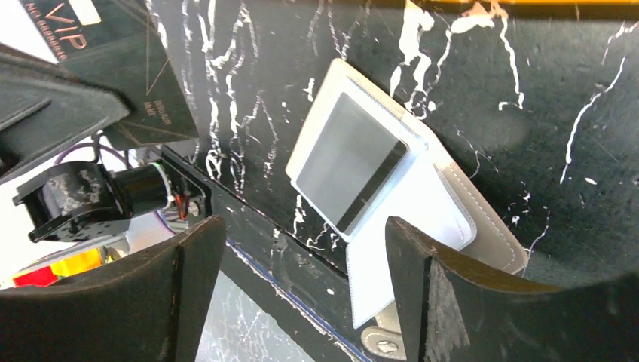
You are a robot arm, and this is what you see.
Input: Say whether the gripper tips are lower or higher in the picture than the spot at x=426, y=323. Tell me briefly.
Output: The gripper tips are higher in the picture.
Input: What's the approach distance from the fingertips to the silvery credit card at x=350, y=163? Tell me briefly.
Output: The silvery credit card at x=350, y=163: 0.06 m.
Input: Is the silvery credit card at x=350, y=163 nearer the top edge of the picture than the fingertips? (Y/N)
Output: Y.
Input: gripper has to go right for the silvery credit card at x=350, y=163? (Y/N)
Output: Y
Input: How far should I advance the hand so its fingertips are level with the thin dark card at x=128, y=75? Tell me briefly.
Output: 0.07 m forward.
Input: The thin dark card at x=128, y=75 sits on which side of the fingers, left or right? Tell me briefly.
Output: Going by the photo, left.
